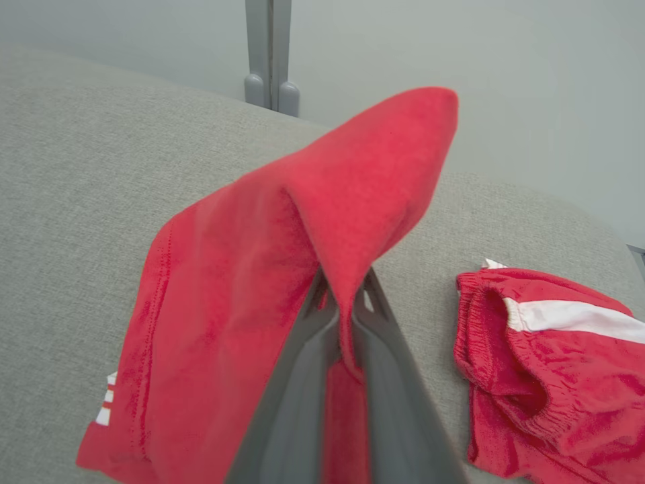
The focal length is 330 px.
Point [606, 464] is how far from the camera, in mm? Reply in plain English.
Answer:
Point [606, 464] is at a depth of 190 millimetres.
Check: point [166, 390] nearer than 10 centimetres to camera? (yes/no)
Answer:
no
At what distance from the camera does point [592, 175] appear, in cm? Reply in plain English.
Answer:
The camera sees point [592, 175] at a depth of 63.9 centimetres.
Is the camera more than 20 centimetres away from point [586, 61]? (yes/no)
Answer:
yes
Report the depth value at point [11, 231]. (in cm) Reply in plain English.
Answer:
Looking through the camera, point [11, 231] is about 24.8 centimetres away.
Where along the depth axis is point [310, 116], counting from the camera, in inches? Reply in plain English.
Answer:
From the viewpoint of this photo, point [310, 116] is 27.1 inches away.
